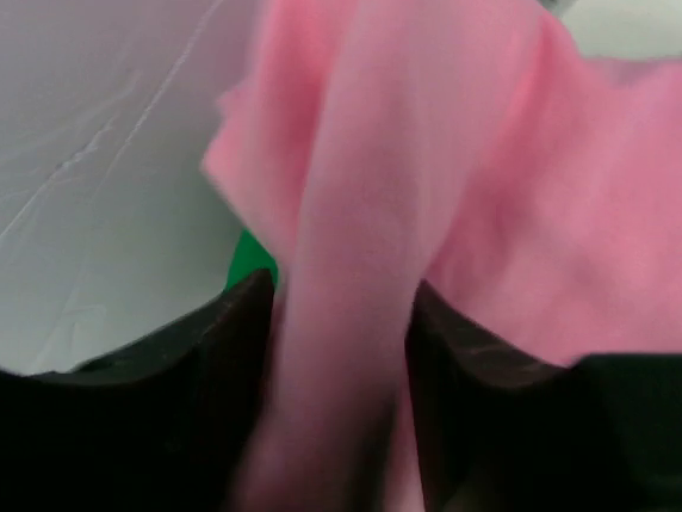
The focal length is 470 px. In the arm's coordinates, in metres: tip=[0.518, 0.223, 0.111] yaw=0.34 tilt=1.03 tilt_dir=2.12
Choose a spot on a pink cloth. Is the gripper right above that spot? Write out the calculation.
Pink cloth: at (482, 124)
Going straight down, the gripper lands at: (335, 282)
Gap right in the image ≈ 0.045 m
Gap up in the image ≈ 0.058 m
Image right, in the arm's axes = (cos(yaw), sin(yaw)) = (cos(0.34), sin(0.34)) = (0.943, 0.333)
Image up, in the arm's axes = (-sin(yaw), cos(yaw)) = (-0.333, 0.943)
Move = gap right × image right + gap up × image up = 0.045 × (0.943, 0.333) + 0.058 × (-0.333, 0.943) = (0.023, 0.070) m
Goal = tip + move = (0.518, 0.223) + (0.023, 0.070) = (0.541, 0.293) m
Length of the move = √(0.023² + 0.070²) = 0.074 m
Lined up (within 0.02 m)? 0.074 ≥ 0.02, so no
